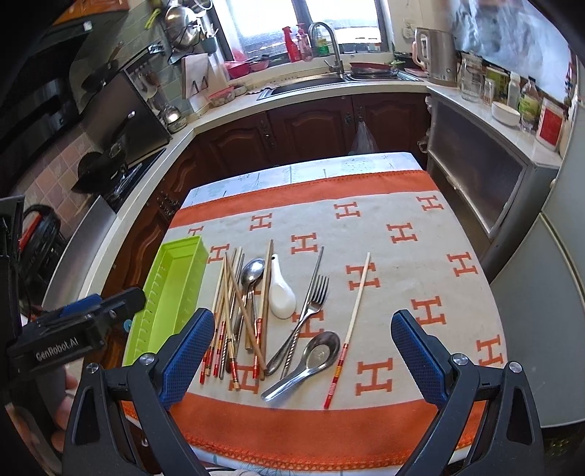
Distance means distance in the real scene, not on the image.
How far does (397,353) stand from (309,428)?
0.495 ft

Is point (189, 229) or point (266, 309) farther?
point (189, 229)

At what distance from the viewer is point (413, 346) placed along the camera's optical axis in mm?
86

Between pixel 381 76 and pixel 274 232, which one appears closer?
pixel 274 232

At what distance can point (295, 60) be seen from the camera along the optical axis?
1.025 m

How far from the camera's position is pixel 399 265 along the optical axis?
0.335 metres

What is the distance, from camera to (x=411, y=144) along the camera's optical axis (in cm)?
93.0

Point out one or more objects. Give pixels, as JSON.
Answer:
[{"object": "bottles", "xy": [529, 105]}]

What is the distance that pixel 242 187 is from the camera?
0.575 m

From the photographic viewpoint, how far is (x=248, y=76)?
3.549 feet

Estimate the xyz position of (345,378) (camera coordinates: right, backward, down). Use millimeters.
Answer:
(55, -252, 163)

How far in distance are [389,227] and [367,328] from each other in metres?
0.191

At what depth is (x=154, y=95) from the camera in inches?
29.89

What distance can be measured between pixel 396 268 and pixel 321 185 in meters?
0.263

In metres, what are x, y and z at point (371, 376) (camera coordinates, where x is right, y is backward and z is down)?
(0.088, -0.246, 0.160)

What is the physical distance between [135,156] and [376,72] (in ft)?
4.131

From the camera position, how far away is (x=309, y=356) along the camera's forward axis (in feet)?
0.921
